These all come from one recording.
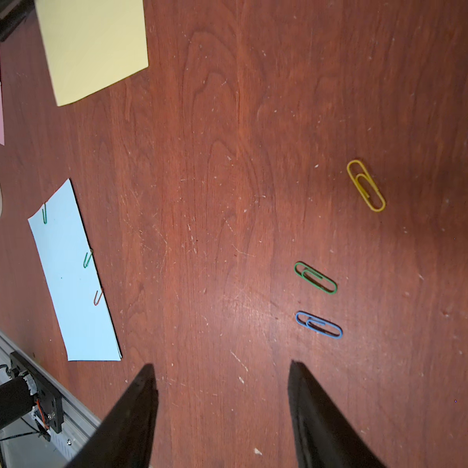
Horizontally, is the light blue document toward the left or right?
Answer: left
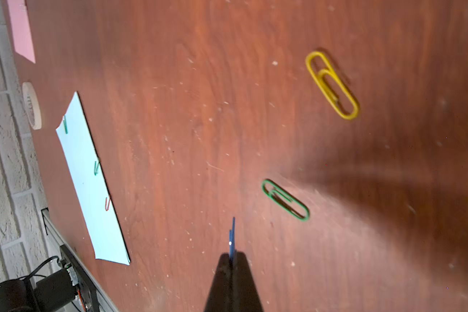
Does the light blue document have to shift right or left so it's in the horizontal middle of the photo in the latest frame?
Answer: right
